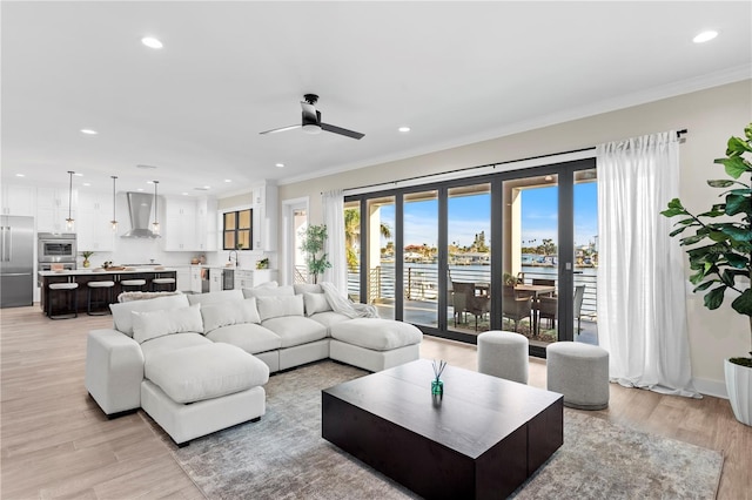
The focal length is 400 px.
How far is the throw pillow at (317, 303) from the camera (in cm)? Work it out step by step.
Opposite edges: (304, 307), (331, 307)
Actual size ≈ 33.9 cm
Apparent size = 331 - 304 = 27 px
Distance from the camera = focal length · actual size / apparent size = 400 · 33.9 / 27 = 502.2 cm
